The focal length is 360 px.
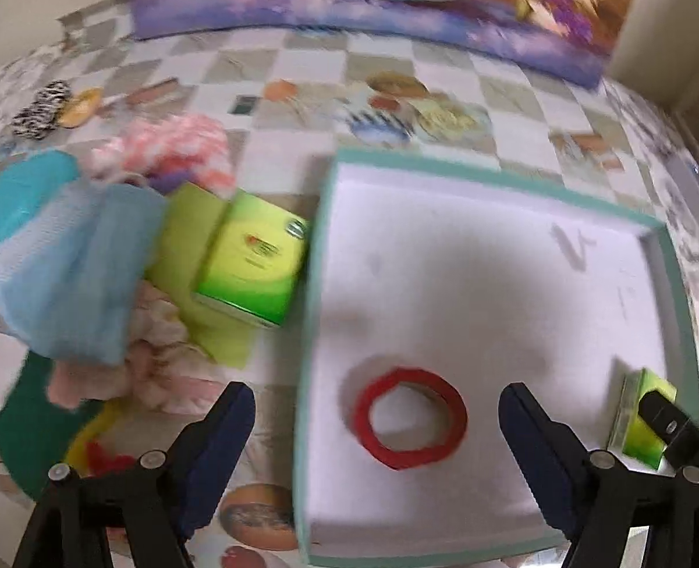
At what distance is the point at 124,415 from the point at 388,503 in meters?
0.16

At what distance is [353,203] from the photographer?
0.746 ft

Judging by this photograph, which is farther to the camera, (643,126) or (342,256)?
(643,126)

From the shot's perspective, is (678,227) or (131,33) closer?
(678,227)

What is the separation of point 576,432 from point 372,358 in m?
0.14

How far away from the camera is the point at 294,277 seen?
7.49 inches

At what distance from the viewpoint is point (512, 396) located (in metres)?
0.10

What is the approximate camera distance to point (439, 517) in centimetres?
16.0

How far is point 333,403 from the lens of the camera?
7.15 inches

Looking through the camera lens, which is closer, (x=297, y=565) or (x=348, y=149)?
(x=297, y=565)

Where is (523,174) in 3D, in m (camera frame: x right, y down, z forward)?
(0.141, -0.091, 0.257)

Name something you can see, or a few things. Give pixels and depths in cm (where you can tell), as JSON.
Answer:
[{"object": "red fabric ring", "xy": [410, 418]}, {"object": "green tissue pack", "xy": [632, 437], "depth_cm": 15.9}, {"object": "black-and-white scrunchie", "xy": [41, 110]}]

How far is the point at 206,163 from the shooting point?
0.607ft

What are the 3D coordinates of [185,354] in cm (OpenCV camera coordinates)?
(-8.2, 3.4, 16.3)

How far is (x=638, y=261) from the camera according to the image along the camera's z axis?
0.23 meters

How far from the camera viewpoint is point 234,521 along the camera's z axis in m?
0.15

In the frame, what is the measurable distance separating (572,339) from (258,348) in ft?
0.66

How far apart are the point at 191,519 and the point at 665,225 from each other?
36.5 cm
